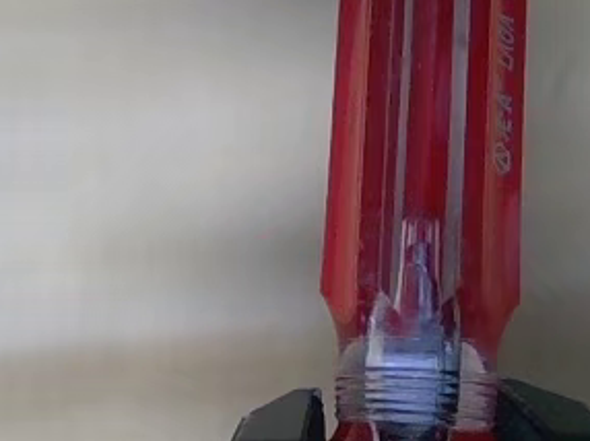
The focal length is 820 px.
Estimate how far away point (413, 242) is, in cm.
9.6
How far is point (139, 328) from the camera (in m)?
0.15
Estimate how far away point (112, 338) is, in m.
0.15
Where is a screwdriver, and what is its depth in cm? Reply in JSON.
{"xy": [423, 151], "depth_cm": 9.7}
